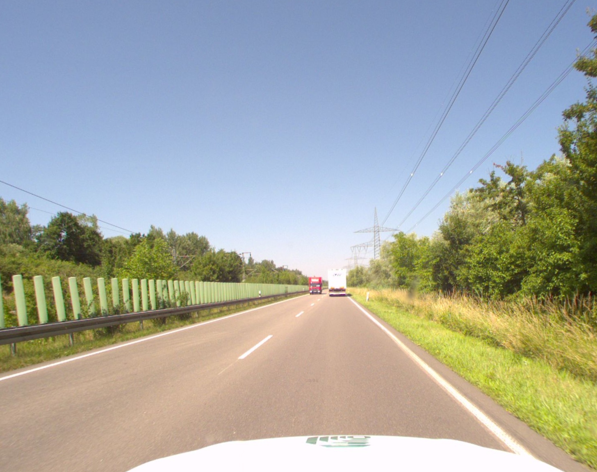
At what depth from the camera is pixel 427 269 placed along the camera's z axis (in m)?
29.4

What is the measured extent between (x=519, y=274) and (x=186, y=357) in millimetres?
12664

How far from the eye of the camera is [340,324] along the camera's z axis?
1556cm

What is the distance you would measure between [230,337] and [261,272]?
52.4 metres

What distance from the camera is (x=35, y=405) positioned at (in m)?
5.47

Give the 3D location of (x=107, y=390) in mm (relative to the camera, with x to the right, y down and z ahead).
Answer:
(-2936, 2380, 6206)

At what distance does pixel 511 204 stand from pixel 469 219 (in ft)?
15.7

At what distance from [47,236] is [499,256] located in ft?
214

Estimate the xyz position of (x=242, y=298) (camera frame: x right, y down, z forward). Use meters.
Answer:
(-4.26, 4.95, 31.35)

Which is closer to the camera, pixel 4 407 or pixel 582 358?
pixel 4 407

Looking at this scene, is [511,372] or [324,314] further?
[324,314]

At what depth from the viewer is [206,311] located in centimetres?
2297

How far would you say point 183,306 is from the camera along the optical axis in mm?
18714

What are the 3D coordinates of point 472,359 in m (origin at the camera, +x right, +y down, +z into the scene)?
(3.32, 2.32, 7.07)

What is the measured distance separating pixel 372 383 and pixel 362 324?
9.77 m

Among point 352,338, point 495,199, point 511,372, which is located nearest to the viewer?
point 511,372

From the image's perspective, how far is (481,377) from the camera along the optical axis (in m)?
5.74

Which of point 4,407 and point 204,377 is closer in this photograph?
point 4,407

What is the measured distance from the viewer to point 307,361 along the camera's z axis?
312 inches

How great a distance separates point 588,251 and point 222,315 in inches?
708

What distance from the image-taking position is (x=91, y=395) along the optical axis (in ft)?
19.4

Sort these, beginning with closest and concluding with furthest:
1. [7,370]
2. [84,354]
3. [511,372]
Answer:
[511,372] < [7,370] < [84,354]

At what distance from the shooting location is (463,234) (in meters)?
21.5
